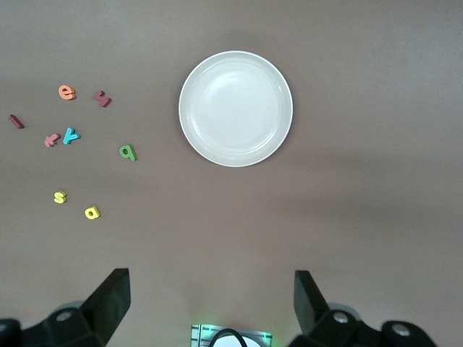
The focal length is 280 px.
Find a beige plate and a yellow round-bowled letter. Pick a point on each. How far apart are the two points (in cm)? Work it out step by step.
Beige plate: pixel (236, 109), depth ~ 50.6 cm
Yellow round-bowled letter: pixel (91, 212), depth ~ 59.2 cm
Gap in the image plane ~ 36.6 cm
Depth gap = 59.2 - 50.6 = 8.6 cm
Total distance = sqrt(gap in the image plane**2 + depth gap**2) = sqrt(36.6**2 + 8.6**2) = 37.6 cm
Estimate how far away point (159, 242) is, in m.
0.609
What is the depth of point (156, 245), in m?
0.612
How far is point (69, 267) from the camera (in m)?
0.646
